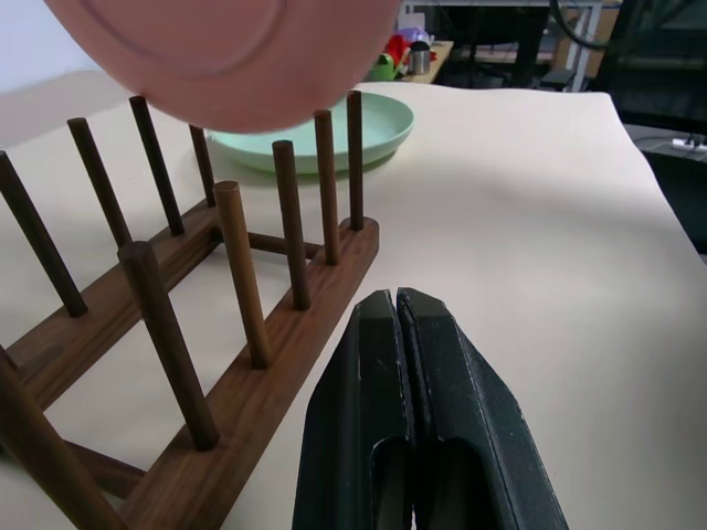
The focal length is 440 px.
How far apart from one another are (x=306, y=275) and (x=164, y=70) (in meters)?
0.123

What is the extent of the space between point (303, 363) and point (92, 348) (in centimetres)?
9.8

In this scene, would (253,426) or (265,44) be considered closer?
(253,426)

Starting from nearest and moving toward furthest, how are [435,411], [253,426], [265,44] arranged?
[435,411] → [253,426] → [265,44]

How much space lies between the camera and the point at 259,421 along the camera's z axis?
15.6 centimetres

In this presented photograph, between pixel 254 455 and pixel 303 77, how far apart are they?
0.508 ft

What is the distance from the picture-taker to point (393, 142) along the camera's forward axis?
0.366 m

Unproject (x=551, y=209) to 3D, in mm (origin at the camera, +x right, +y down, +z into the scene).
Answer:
(142, -41, 312)

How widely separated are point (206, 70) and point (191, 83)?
0.012 m

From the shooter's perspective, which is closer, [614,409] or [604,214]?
[614,409]

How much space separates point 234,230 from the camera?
135 millimetres

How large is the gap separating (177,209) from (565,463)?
22.8cm

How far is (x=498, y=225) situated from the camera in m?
0.293

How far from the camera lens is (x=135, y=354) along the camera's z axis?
0.204 meters

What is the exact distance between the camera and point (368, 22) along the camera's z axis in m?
0.171

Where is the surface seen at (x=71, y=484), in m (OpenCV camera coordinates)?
(-0.061, 0.047, 0.093)

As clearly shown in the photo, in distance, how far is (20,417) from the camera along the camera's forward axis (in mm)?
80

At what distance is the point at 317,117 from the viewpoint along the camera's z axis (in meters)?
0.188

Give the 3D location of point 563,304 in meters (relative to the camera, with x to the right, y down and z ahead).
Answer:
(0.110, 0.020, 0.227)

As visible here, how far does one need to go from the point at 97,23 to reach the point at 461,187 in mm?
252

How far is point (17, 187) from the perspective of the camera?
167 millimetres

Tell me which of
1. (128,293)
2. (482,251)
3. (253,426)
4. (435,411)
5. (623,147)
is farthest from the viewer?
(623,147)

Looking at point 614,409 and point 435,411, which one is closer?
point 435,411
